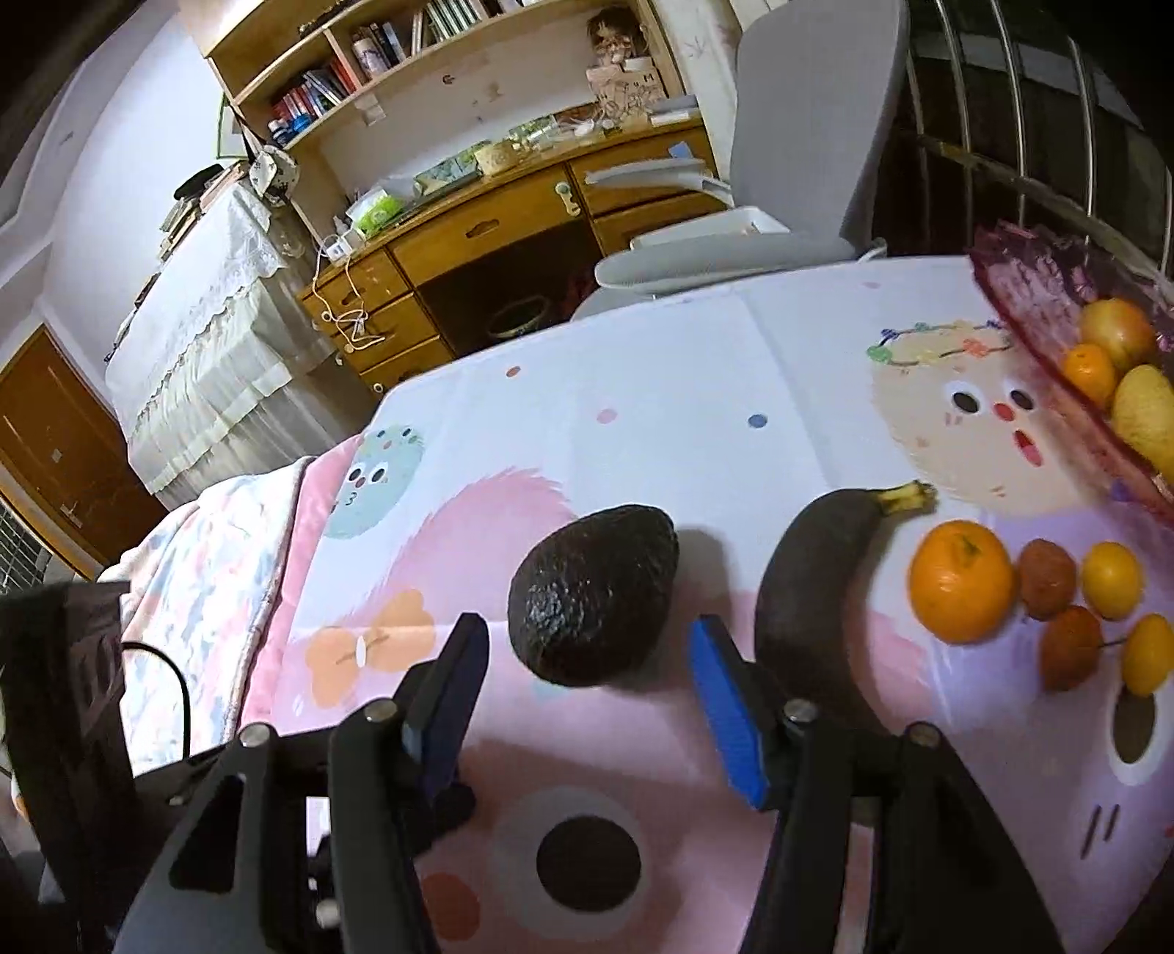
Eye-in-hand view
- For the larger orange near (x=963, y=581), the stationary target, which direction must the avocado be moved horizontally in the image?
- Right.
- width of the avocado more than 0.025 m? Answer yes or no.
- Yes.
